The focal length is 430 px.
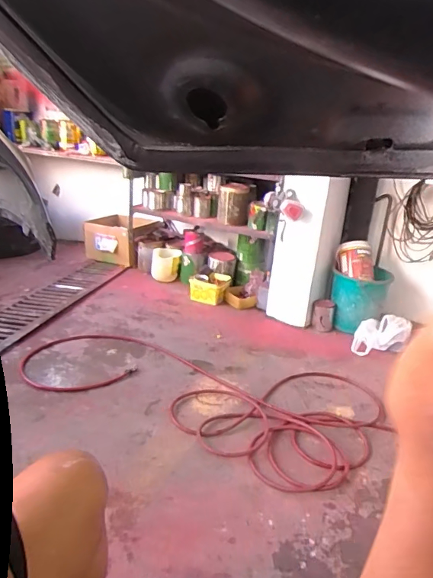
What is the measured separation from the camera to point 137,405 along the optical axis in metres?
1.577

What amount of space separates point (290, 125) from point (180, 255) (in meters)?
2.618

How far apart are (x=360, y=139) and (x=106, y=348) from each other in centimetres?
192.7

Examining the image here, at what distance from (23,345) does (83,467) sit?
5.034ft

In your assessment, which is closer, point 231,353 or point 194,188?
point 231,353

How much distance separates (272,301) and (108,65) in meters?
2.215

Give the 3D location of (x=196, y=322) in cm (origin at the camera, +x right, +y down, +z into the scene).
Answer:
(-10.7, 17.5, 229.3)

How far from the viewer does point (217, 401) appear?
5.268ft

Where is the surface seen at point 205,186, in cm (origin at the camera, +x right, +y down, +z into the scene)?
(-6.7, -62.1, 263.1)

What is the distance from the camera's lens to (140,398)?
5.301 ft

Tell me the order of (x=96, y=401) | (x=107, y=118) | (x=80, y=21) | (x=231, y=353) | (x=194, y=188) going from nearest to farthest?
(x=80, y=21)
(x=107, y=118)
(x=96, y=401)
(x=231, y=353)
(x=194, y=188)

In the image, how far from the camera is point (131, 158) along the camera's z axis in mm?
181

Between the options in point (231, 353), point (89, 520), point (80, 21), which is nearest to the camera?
point (80, 21)

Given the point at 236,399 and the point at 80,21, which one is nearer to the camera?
the point at 80,21

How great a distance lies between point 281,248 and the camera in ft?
7.140

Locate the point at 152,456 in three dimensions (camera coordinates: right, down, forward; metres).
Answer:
(-0.195, 0.513, 1.332)

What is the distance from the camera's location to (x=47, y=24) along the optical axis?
0.140 meters

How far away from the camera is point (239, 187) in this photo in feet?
7.912

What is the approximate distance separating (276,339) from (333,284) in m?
0.408

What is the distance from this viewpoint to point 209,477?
125.3cm

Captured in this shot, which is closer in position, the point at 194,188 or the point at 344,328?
the point at 344,328

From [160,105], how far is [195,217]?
250.6cm

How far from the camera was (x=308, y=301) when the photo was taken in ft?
7.427
